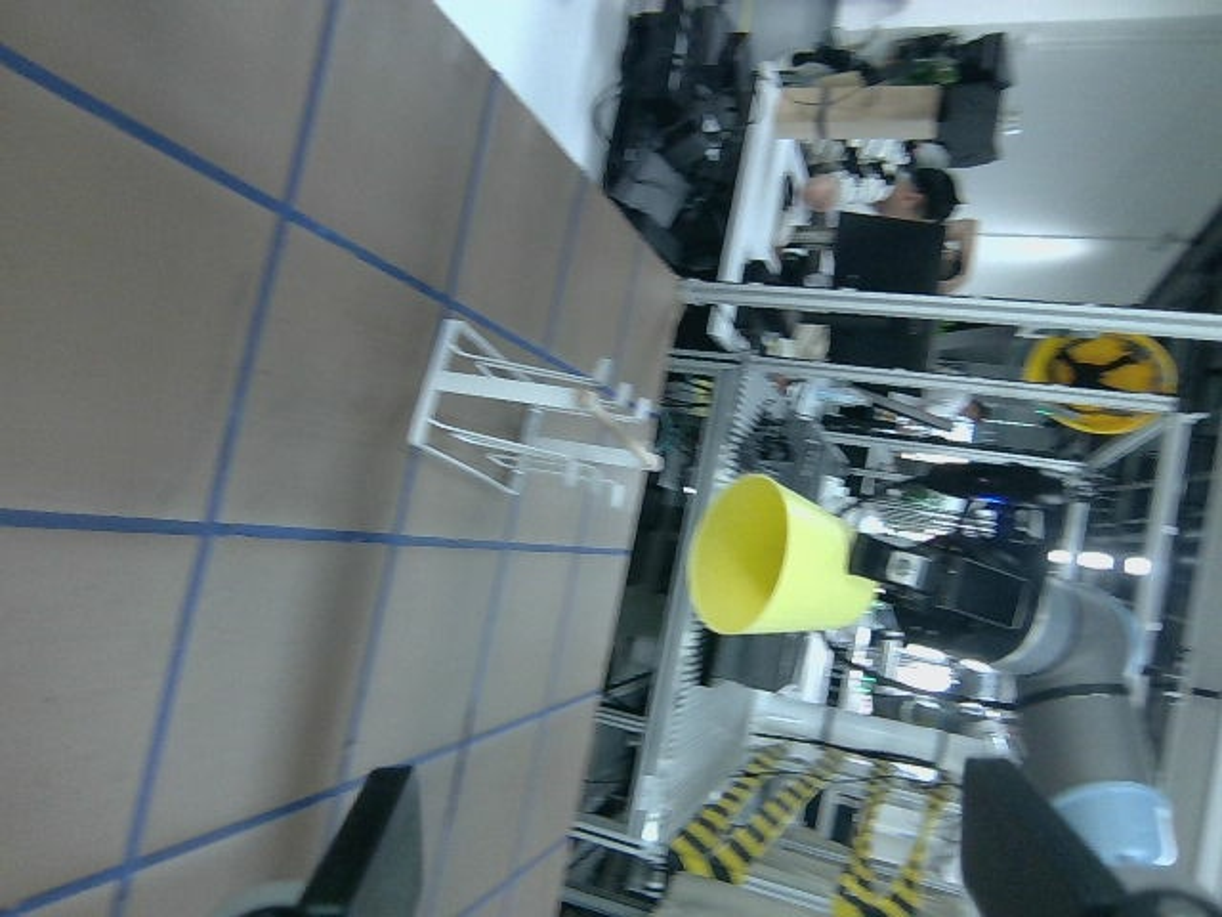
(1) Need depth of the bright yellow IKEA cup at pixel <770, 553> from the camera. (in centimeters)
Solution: 53.2
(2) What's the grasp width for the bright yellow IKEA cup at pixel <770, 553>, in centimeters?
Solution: 9.5
